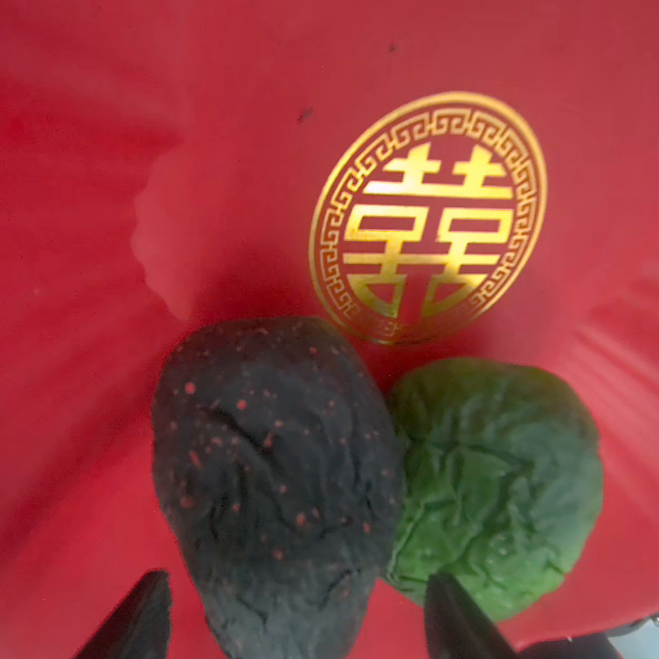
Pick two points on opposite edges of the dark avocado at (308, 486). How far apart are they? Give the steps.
Real size ≈ 4.7 cm
Opposite edges: (178, 540), (400, 449)
Size in the image = √((400 − 178)² + (540 − 449)²) = 240 px
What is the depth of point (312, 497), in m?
0.079
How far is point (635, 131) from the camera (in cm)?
10.2
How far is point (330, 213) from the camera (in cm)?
10.1
